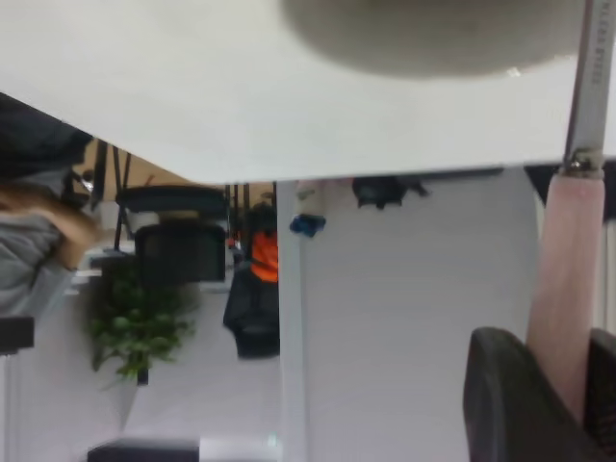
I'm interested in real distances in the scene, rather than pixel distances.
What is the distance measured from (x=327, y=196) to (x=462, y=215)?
343 millimetres

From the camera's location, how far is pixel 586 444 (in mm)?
84

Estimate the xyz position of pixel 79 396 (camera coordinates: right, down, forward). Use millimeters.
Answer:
(-2050, 1384, 5195)

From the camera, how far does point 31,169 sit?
4.371 ft

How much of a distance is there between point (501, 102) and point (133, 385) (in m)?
5.57

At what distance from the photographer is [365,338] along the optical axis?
1.49m

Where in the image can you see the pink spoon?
[568, 279]

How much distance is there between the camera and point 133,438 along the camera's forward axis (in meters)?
5.50

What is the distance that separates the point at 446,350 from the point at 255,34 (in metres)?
1.20

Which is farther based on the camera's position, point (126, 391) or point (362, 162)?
point (126, 391)

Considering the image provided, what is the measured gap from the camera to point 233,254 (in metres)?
3.36

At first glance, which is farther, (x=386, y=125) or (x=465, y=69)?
(x=386, y=125)

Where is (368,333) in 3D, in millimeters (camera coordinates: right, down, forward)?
(136, 242, 1485)

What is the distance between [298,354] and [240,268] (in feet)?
6.39

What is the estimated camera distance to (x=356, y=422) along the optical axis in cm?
148.8

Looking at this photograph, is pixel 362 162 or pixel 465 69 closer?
pixel 465 69

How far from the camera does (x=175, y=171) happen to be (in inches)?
25.14

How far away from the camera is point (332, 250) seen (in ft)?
4.99
